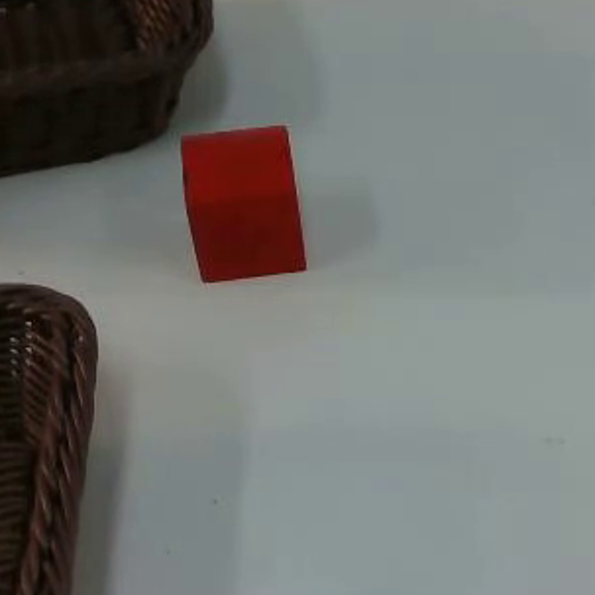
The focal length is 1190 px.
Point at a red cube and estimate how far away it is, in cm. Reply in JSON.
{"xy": [238, 171], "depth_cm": 53.3}
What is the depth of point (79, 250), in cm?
57.6
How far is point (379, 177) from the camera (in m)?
0.601
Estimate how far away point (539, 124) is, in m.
0.622
